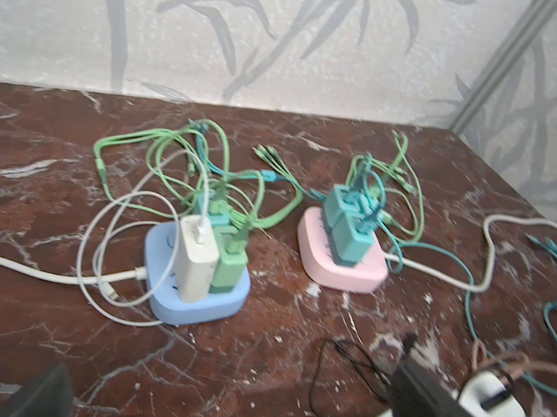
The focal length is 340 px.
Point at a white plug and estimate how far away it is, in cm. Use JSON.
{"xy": [197, 256], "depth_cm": 26.6}
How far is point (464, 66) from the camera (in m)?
0.77
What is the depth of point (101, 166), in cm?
42.2
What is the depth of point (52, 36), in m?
0.52
